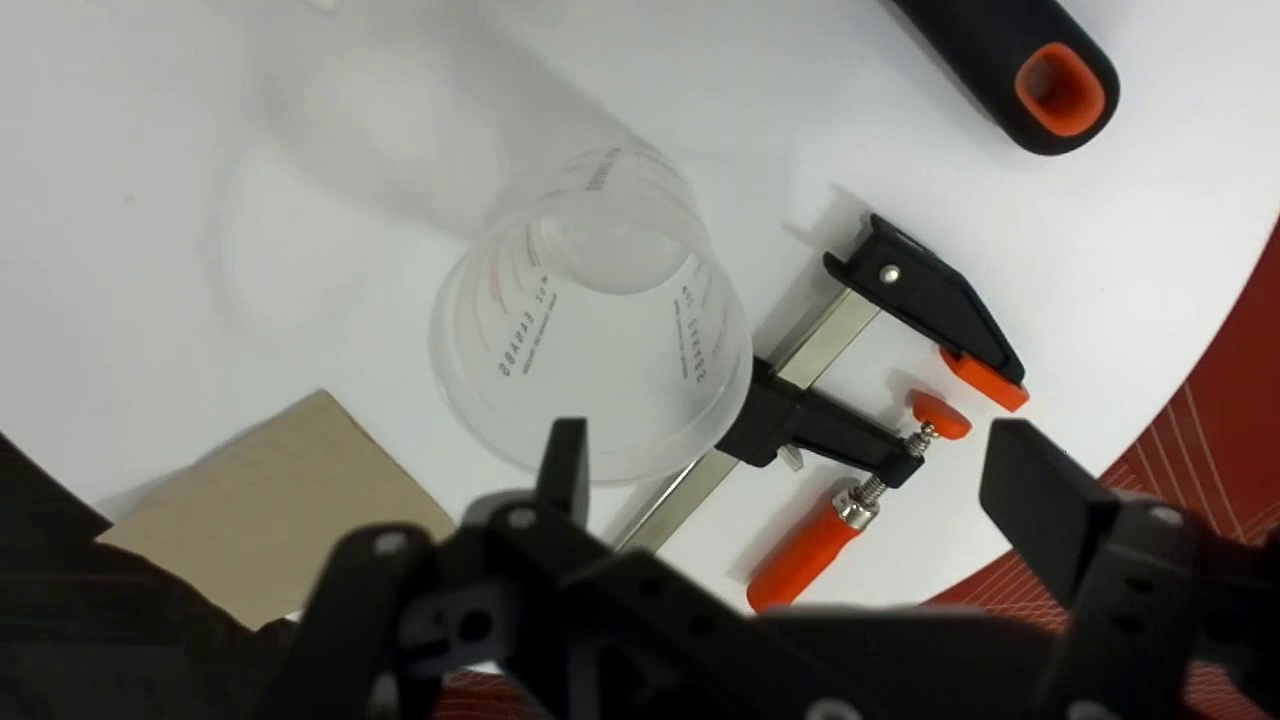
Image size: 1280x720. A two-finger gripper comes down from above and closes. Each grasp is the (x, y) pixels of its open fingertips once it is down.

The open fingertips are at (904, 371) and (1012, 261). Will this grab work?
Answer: Yes

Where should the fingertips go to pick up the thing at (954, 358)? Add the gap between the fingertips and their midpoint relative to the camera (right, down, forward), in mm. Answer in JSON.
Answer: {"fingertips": [[894, 336], [986, 255]], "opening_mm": 50, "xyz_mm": [126, -27, 314]}

